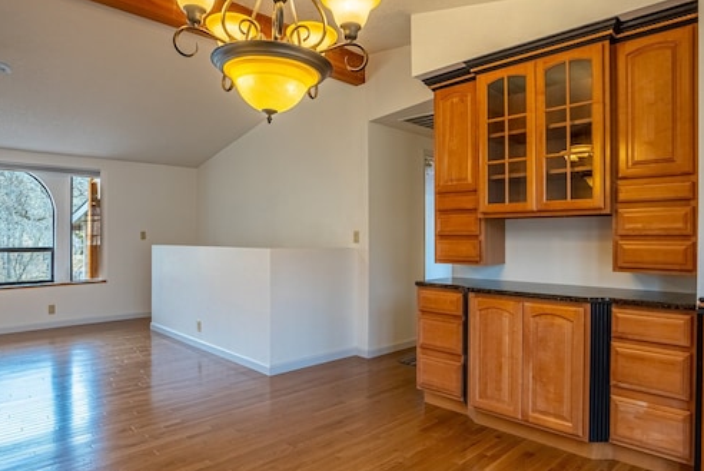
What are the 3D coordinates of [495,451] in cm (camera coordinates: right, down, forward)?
(83, 126, 261)

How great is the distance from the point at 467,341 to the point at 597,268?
38.1 inches

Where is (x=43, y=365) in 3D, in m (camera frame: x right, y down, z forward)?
(-2.92, 1.24, 4.35)

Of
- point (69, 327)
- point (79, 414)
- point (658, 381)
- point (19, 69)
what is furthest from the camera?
point (69, 327)

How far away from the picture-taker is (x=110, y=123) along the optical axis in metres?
5.36

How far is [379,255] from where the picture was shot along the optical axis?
185 inches

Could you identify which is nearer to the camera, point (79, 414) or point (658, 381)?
point (658, 381)

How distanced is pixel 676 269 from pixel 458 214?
134 cm

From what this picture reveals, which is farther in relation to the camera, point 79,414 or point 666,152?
point 79,414

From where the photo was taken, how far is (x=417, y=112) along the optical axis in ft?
14.3

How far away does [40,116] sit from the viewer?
4.94 m

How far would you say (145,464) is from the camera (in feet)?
8.07

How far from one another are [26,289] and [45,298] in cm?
24

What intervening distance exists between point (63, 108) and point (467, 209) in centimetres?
427

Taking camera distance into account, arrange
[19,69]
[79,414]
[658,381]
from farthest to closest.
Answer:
[19,69], [79,414], [658,381]

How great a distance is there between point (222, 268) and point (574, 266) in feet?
10.6

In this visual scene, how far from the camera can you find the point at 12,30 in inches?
137

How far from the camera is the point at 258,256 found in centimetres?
418

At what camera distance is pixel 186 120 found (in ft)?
18.5

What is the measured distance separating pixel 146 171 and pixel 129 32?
3399 mm

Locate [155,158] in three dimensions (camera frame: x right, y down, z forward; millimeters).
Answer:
(-2854, -1115, 6738)

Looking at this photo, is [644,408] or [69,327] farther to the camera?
[69,327]

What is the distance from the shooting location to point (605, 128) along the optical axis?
2511 millimetres
